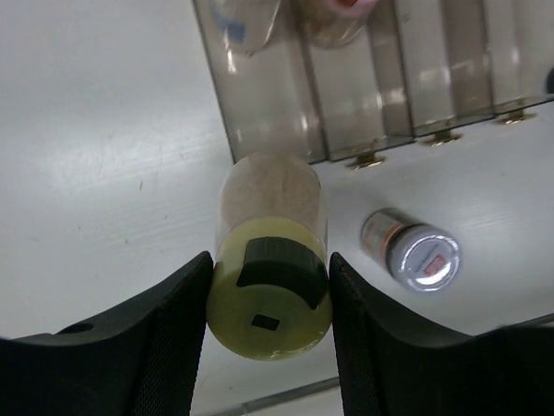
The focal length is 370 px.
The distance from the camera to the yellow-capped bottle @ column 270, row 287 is 0.12 meters.
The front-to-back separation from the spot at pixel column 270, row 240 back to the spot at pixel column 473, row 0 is 0.23 meters.
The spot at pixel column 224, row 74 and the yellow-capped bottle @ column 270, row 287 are 0.28 meters apart.
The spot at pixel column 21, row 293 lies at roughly 0.37 meters from the camera.
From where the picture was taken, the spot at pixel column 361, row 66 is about 0.37 meters away.
